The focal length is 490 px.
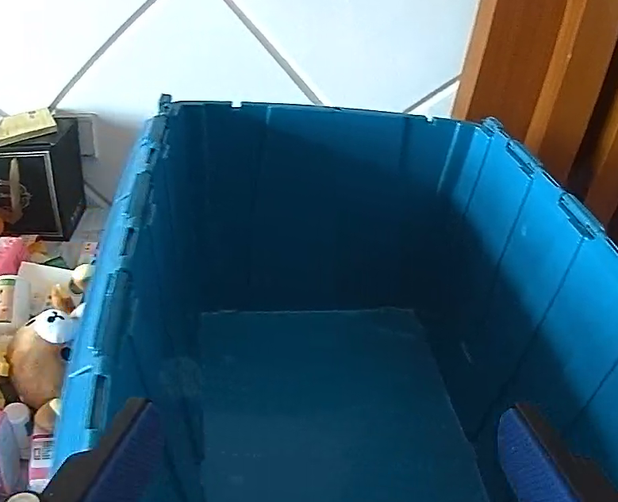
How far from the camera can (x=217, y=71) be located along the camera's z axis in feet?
2.49

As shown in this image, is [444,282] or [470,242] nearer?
[470,242]

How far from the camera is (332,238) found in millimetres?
644

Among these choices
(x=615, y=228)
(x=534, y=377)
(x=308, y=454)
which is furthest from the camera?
(x=615, y=228)

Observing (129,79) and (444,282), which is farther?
(129,79)

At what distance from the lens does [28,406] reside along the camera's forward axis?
452mm

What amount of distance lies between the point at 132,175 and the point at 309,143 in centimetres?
25.2

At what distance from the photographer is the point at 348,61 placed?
76.8 cm

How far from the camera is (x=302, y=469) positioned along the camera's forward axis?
49.9cm

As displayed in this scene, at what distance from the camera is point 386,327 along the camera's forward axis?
27.48 inches

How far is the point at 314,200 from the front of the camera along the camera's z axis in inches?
23.94

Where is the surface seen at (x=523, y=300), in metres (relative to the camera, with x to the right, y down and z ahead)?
(0.228, 0.051, 0.480)

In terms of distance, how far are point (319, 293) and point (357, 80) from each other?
0.37m

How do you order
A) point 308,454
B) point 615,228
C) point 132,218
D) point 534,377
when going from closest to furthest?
point 132,218, point 534,377, point 308,454, point 615,228

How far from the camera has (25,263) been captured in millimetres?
610

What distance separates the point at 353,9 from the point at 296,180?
0.34 metres

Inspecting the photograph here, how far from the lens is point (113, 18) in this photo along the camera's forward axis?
2.224 ft

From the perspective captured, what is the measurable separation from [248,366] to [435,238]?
30.7cm

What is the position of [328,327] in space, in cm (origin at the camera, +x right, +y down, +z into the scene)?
(2.8, 10.9, 68.5)

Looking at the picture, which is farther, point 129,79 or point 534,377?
point 129,79

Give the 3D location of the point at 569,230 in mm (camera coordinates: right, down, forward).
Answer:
(248, -22, 419)

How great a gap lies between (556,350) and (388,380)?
251 millimetres

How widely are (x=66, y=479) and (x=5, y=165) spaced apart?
0.75 m
